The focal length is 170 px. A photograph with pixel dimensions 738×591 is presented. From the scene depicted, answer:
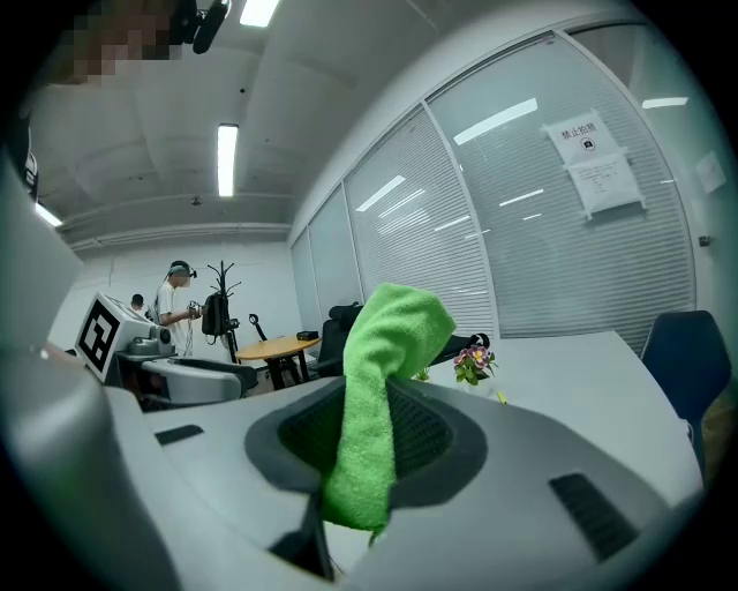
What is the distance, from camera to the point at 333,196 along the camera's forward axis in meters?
1.87

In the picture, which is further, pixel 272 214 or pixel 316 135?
pixel 272 214

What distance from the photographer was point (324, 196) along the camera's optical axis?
1985 mm

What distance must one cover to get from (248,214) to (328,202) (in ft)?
6.81

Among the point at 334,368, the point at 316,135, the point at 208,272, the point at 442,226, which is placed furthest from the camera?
the point at 208,272

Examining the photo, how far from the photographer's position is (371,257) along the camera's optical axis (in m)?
1.50

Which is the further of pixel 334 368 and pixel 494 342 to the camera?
pixel 334 368

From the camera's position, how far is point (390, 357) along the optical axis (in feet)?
0.34

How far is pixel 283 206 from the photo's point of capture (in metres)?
3.26

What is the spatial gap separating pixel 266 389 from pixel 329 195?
9.044 ft

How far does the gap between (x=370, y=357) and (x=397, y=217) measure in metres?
1.29

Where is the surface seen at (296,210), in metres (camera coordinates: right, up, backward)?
(-1.268, 1.453, -2.789)

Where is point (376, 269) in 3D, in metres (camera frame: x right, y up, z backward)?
(0.066, 0.199, -1.469)

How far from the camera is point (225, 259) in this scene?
2687mm

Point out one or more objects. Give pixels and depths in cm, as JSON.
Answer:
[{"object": "green cloth", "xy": [377, 397], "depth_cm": 9.3}]

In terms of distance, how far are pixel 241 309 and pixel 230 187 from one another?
2046 mm

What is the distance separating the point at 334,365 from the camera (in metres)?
1.07

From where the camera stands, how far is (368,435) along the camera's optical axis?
84mm
